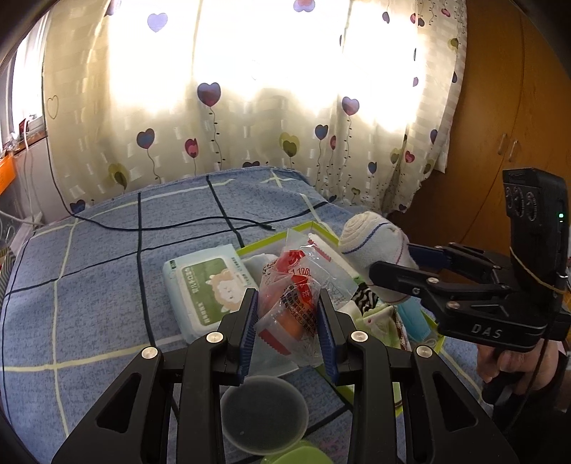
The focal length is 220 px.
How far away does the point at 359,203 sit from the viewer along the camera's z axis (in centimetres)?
86.2

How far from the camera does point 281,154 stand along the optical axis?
0.623 metres

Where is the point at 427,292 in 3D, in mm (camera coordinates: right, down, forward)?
(89, 33, 112)

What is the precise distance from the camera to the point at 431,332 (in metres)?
0.234

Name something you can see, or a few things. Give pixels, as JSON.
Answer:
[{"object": "black cable", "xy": [171, 227]}, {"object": "clear plastic snack packet", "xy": [293, 286]}, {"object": "round clear lid", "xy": [264, 410]}, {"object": "blue checked bedspread", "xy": [89, 286]}]

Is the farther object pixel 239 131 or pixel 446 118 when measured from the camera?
pixel 446 118

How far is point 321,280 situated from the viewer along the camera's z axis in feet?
0.411

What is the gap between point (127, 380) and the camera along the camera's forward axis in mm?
47

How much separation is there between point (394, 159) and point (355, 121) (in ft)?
0.846

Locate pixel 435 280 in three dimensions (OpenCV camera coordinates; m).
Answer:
(0.095, 0.026, 0.113)

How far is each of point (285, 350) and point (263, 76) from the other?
563 mm

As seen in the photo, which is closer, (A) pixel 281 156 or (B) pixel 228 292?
(B) pixel 228 292

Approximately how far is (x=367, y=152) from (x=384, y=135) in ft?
0.338

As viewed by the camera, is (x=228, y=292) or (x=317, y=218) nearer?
(x=228, y=292)

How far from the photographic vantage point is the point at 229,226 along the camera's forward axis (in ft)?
1.248

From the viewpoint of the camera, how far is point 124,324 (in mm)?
206

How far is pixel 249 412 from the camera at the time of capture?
12.9cm

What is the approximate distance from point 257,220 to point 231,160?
0.244 m
